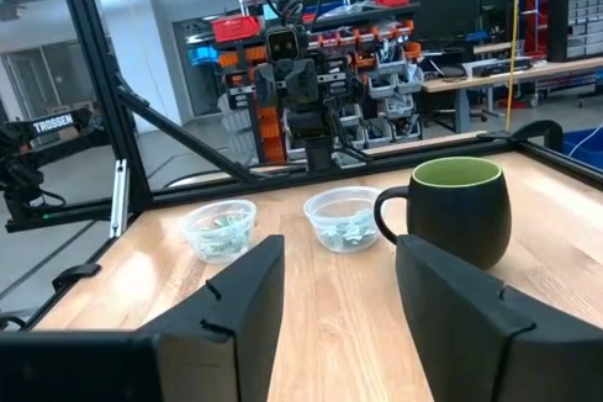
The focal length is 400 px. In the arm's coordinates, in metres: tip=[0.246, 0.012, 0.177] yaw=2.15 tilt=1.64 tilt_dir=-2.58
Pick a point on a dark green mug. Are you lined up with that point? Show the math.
Dark green mug: pixel (455, 192)
Spot straight below the gripper: below the image
Gap right in the image ≈ 0.117 m
Gap up in the image ≈ 0.244 m
Image right, in the arm's axes = (cos(yaw), sin(yaw)) = (cos(2.15), sin(2.15)) = (-0.547, 0.837)
Image up, in the arm's axes = (-sin(yaw), cos(yaw)) = (-0.837, -0.547)
Move = gap right * image right + gap up * image up = 0.117 * (-0.547, 0.837) + 0.244 * (-0.837, -0.547) = (-0.268, -0.036) m
Target = tip + move = (0.246, 0.012) + (-0.268, -0.036) = (-0.022, -0.024) m
Distance to move = sqrt((-0.268)^2 + (-0.036)^2) = 0.270 m
Lined up (within 0.02 m)? 0.270 >= 0.02, so no
